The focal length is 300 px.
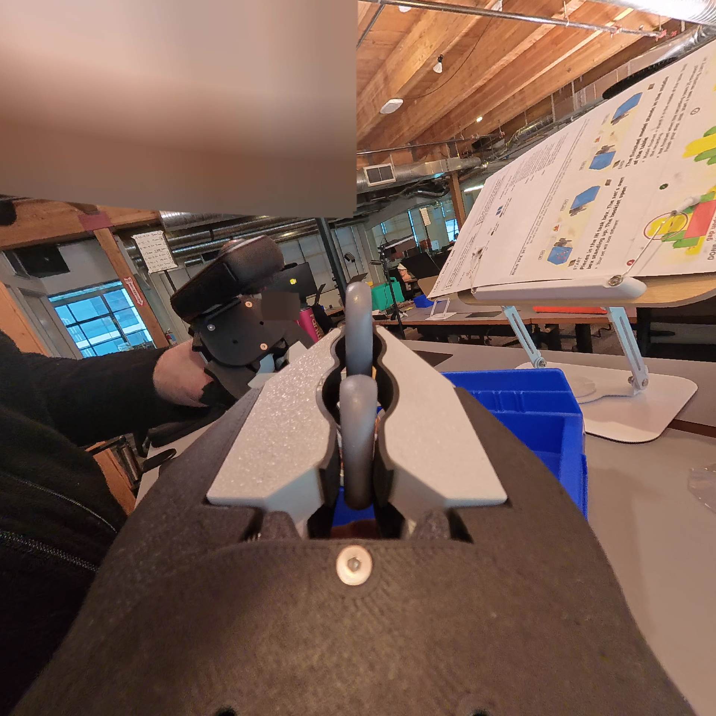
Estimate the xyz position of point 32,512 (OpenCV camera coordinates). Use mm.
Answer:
(-207, 98, 191)

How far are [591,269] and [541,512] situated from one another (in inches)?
14.24

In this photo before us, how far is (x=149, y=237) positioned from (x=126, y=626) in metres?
3.252

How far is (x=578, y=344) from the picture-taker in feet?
6.248

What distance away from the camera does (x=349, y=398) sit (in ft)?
0.309

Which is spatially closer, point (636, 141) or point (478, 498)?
point (478, 498)

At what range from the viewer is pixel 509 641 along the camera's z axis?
0.042 meters

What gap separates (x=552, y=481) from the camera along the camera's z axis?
0.067 metres

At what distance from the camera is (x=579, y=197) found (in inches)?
14.68

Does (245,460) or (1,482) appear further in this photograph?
(1,482)

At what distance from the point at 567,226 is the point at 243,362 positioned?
40.8cm

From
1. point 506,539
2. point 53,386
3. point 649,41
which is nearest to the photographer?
point 506,539

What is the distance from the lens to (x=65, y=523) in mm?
208

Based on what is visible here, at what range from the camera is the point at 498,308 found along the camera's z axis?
217.6 centimetres

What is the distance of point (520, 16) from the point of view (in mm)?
2772

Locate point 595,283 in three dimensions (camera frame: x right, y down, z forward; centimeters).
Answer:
(24.1, -7.6, 30.5)

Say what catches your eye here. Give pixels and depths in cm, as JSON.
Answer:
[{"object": "blue bin", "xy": [542, 407], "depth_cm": 33.1}, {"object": "grey scissor handles", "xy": [358, 445], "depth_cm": 9.2}, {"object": "white stand", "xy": [619, 403], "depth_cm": 38.4}, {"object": "printed sheet", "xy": [581, 217], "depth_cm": 36.0}]

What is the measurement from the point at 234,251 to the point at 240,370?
0.317 feet
